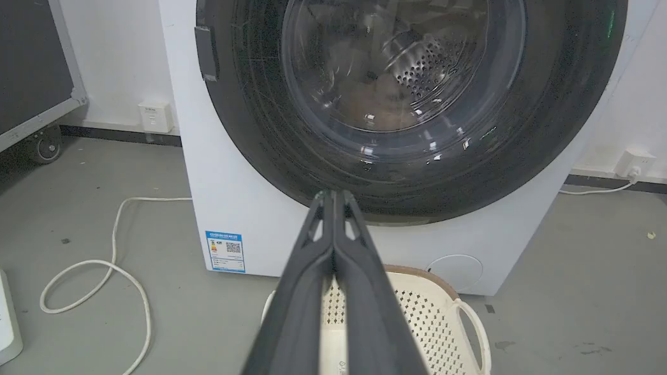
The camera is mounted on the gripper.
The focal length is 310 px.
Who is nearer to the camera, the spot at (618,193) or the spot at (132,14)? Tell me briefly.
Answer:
Looks like the spot at (132,14).
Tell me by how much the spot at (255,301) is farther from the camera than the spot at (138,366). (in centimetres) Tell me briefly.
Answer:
Estimated 11.5 cm.
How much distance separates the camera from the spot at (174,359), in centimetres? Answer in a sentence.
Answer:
It's 53.7 cm away.
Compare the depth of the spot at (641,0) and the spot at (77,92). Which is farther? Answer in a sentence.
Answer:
My answer is the spot at (77,92).
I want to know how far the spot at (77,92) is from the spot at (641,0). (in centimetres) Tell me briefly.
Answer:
Approximately 139.9 cm.
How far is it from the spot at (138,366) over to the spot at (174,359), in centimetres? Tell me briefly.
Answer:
Just about 5.6 cm.
